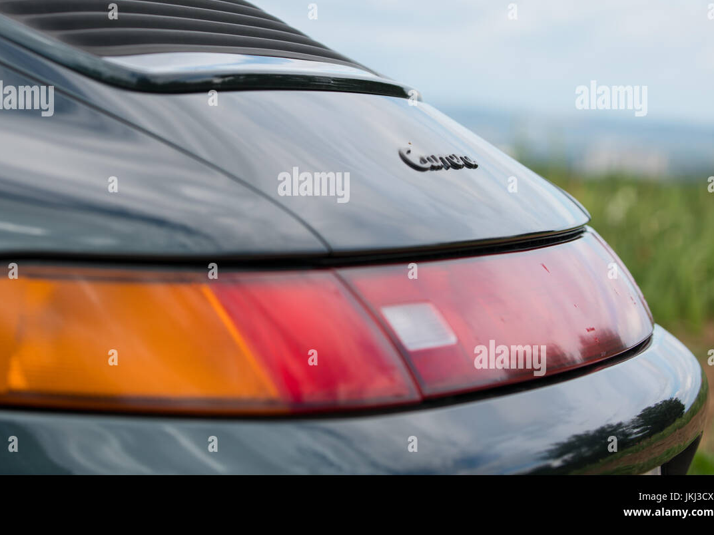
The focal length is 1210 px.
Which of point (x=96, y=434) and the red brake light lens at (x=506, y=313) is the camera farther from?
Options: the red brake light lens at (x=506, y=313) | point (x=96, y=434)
the red brake light lens at (x=506, y=313)
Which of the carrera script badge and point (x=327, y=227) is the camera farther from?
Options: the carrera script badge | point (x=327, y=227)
the carrera script badge
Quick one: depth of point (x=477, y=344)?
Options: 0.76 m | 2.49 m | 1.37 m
1.37 m
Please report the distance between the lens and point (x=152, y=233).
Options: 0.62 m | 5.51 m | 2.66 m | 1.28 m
1.28 m
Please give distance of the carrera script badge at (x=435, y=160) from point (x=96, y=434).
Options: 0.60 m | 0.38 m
0.60 m
